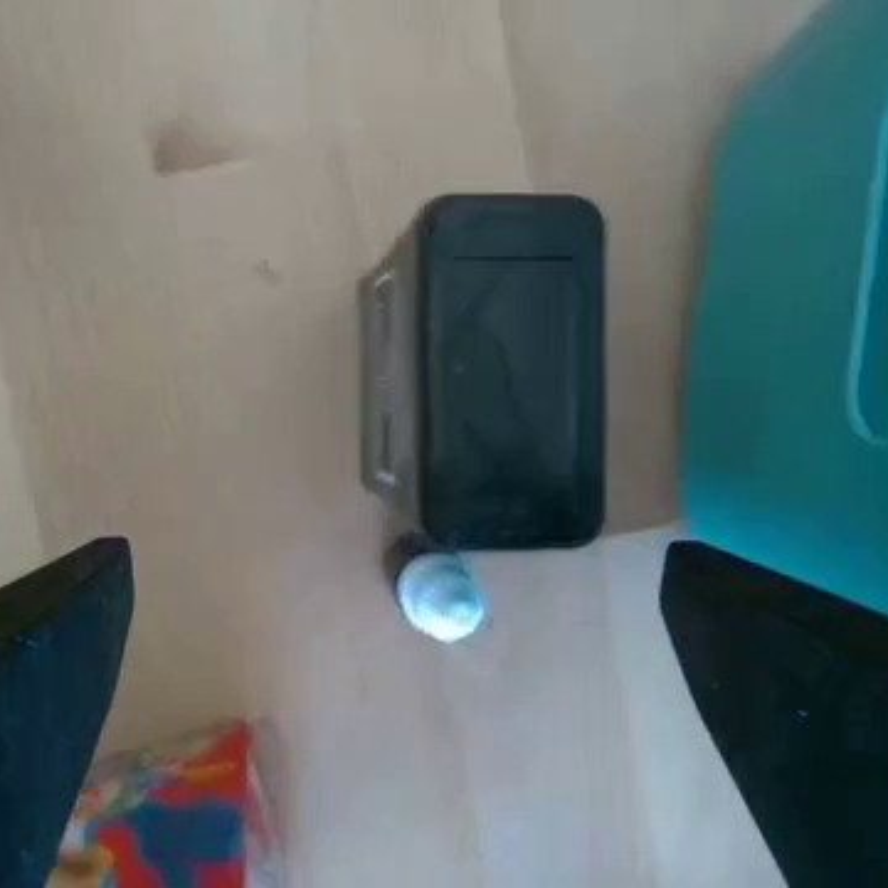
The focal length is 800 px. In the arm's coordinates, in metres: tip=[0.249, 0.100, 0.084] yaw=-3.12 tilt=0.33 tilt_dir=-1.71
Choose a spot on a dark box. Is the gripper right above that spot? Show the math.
Dark box: at (484, 403)
Spot straight below the gripper: (352, 497)
Offset right in the image ≈ 0.014 m
Offset up in the image ≈ 0.024 m
Image right, in the arm's axes = (cos(yaw), sin(yaw)) = (cos(-3.12), sin(-3.12)) = (-1.000, -0.022)
Image up, in the arm's axes = (-sin(yaw), cos(yaw)) = (0.022, -1.000)
Move = offset right × image right + offset up × image up = 0.014 × (-1.000, -0.022) + 0.024 × (0.022, -1.000) = (-0.013, -0.024) m
New position = tip + move = (0.249, 0.100) + (-0.013, -0.024) = (0.236, 0.076) m
Length of the move = √((-0.013)² + (-0.024)²) = 0.027 m
Lined up (within 0.02 m)? 0.027 ≥ 0.02, so no
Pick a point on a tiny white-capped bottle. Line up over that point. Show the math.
Tiny white-capped bottle: at (440, 598)
Spot straight below the gripper: (352, 497)
Offset right in the image ≈ 0.017 m
Offset up in the image ≈ -0.018 m
Image right, in the arm's axes = (cos(yaw), sin(yaw)) = (cos(-3.12), sin(-3.12)) = (-1.000, -0.022)
Image up, in the arm's axes = (-sin(yaw), cos(yaw)) = (0.022, -1.000)
Move = offset right × image right + offset up × image up = 0.017 × (-1.000, -0.022) + (-0.018) × (0.022, -1.000) = (-0.017, 0.018) m
New position = tip + move = (0.249, 0.100) + (-0.017, 0.018) = (0.232, 0.118) m
Length of the move = √((-0.017)² + 0.018²) = 0.025 m
Lined up before the move (within 0.02 m)? 0.025 ≥ 0.02, so no
